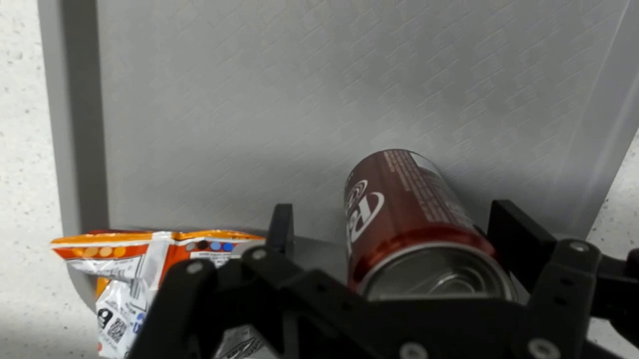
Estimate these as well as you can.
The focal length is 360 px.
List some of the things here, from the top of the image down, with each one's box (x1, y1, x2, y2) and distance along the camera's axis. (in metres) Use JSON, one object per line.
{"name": "gray plastic tray", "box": [40, 0, 639, 247], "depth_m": 0.209}
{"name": "red soda can", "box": [344, 150, 516, 300], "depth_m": 0.118}
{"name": "orange snack bag", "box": [51, 230, 264, 359], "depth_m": 0.181}

